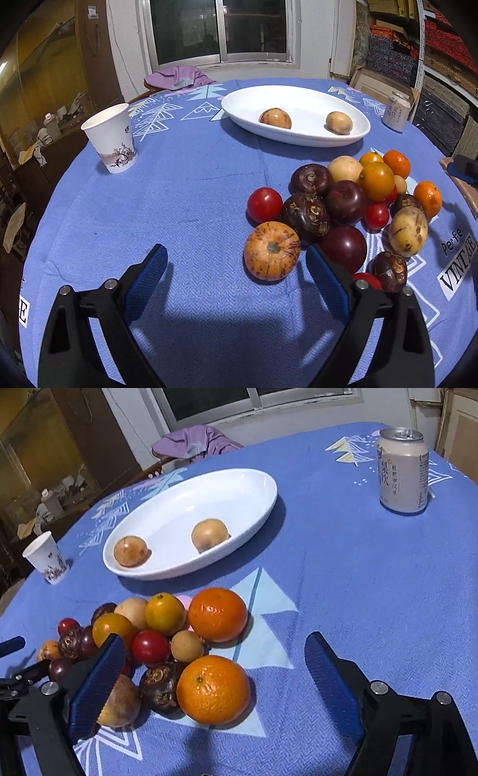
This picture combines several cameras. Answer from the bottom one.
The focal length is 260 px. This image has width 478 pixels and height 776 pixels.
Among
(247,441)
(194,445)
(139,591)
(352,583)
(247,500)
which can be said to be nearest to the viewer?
(352,583)

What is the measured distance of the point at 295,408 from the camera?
1.09 metres

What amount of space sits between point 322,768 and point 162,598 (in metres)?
0.18

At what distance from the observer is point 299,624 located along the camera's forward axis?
0.650 feet

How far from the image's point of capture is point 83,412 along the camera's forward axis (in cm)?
92.6

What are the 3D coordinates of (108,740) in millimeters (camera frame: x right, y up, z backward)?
(-102, -133, -159)

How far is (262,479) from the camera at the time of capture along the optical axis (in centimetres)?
34.2

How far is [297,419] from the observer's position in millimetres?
1125

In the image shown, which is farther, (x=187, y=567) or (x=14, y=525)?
(x=14, y=525)

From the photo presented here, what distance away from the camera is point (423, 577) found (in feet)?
0.60

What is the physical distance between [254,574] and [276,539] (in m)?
0.06

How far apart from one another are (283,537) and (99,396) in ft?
4.94

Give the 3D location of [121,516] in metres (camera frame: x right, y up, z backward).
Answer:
(-0.263, 0.147, -0.516)

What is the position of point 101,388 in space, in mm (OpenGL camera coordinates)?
(-793, 1146, -1018)

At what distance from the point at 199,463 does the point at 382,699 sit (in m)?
0.61

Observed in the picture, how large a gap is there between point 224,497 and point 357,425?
1.285ft

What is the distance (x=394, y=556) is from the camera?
0.21m

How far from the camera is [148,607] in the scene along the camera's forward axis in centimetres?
21.5

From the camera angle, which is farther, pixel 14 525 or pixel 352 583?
pixel 14 525

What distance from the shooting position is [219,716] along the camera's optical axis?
13.9 centimetres

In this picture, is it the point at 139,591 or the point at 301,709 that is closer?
the point at 301,709

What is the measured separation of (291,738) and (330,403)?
1435 mm

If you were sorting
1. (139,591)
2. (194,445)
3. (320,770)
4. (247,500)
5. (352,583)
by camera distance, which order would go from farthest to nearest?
(194,445) > (247,500) > (139,591) > (352,583) > (320,770)
